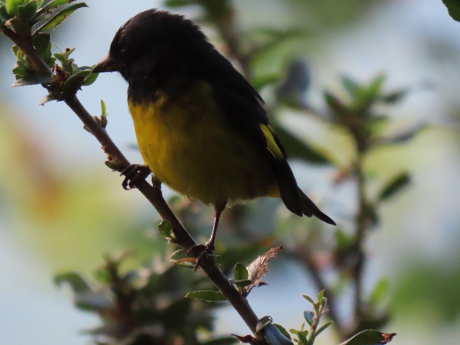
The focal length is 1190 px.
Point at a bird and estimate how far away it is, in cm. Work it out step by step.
Pixel: (198, 121)
Edge pixels: (125, 23), (332, 224)
Span in the image = √((332 - 125)² + (224 - 23)²) = 289 px
Physical span ≈ 6.4 cm
Depth = focal length × physical span / span in the image = 1190 × 6.4 / 289 = 26.4 cm
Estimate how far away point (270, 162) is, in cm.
26.6
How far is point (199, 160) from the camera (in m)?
0.257
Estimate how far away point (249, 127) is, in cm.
26.6
